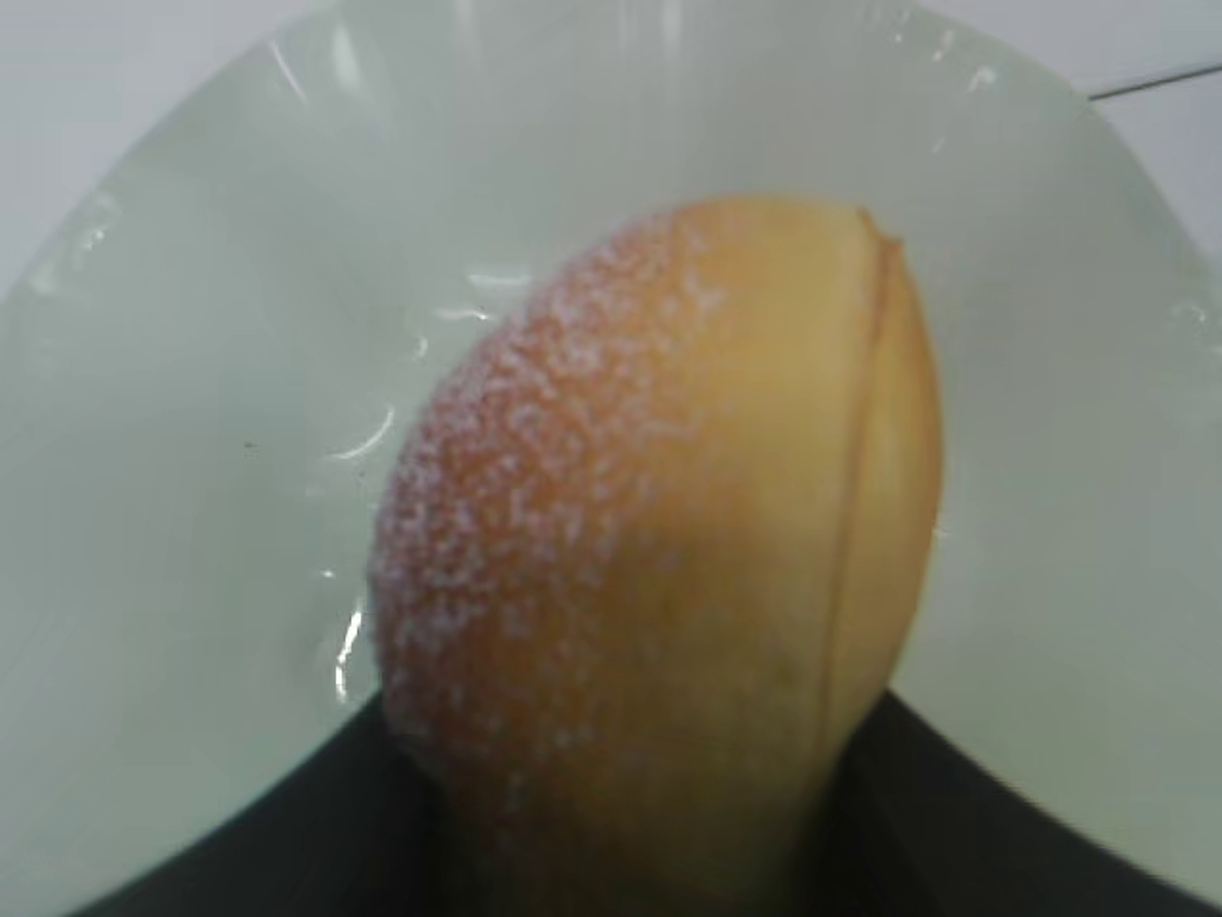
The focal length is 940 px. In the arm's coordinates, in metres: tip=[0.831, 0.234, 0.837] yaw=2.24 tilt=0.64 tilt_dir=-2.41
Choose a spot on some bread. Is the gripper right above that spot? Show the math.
Bread: pixel (671, 554)
Where the gripper would land: (630, 675)
Error right in the image ≈ 0.004 m
Error up in the image ≈ 0.010 m
Image right, in the arm's axes = (cos(yaw), sin(yaw)) = (cos(2.24), sin(2.24)) = (-0.620, 0.784)
Image up, in the arm's axes = (-sin(yaw), cos(yaw)) = (-0.784, -0.620)
Move = error right × image right + error up × image up = 0.004 × (-0.620, 0.784) + 0.010 × (-0.784, -0.620) = (-0.010, -0.003) m
New position = tip + move = (0.831, 0.234) + (-0.010, -0.003) = (0.821, 0.231) m
Length of the move = √((-0.010)² + (-0.003)²) = 0.010 m
Lined up (within 0.02 m)? 0.010 < 0.02, so yes
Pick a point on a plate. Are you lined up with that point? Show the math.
Plate: pixel (172, 438)
Where the gripper would land: (630, 675)
Error right in the image ≈ -0.085 m
Error up in the image ≈ 0.041 m
Image right, in the arm's axes = (cos(yaw), sin(yaw)) = (cos(2.24), sin(2.24)) = (-0.620, 0.784)
Image up, in the arm's axes = (-sin(yaw), cos(yaw)) = (-0.784, -0.620)
Move = error right × image right + error up × image up = -0.085 × (-0.620, 0.784) + 0.041 × (-0.784, -0.620) = (0.021, -0.092) m
New position = tip + move = (0.831, 0.234) + (0.021, -0.092) = (0.852, 0.142) m
Length of the move = √(0.021² + (-0.092)²) = 0.094 m
Lined up (within 0.02 m)? 0.094 ≥ 0.02, so no
